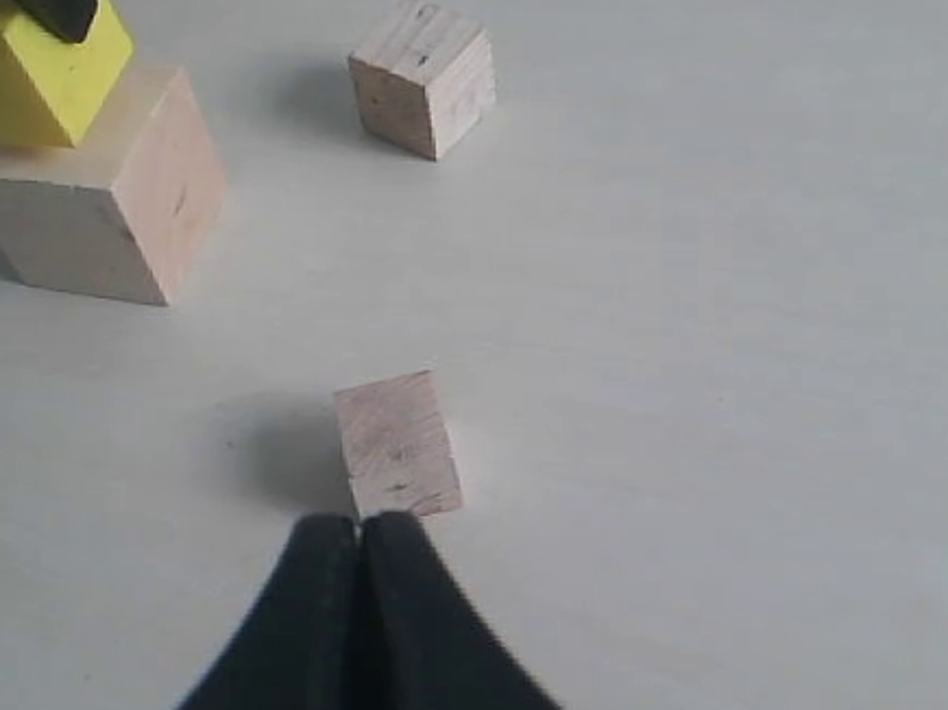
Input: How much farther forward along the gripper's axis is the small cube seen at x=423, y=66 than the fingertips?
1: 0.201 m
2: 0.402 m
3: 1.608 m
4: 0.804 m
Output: 2
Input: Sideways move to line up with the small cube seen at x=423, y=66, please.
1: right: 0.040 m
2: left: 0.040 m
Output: 1
